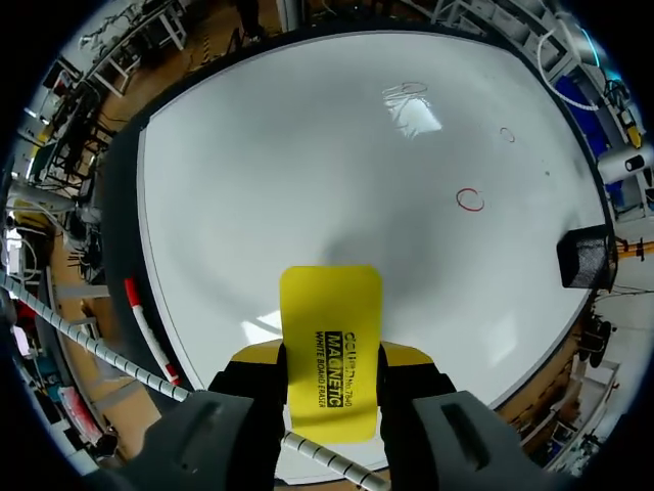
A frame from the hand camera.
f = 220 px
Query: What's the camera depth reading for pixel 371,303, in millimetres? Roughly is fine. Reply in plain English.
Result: 91mm.
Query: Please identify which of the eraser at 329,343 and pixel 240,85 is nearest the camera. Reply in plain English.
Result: The eraser at 329,343 sits closer.
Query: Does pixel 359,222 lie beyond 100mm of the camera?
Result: Yes.
